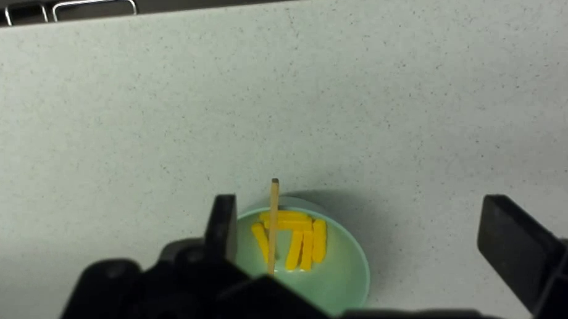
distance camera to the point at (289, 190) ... 0.499 m
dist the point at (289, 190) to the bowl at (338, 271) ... 0.100 m
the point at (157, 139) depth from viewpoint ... 0.479 m
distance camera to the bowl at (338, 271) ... 0.483 m
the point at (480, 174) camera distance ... 0.478 m
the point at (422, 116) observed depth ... 0.457 m
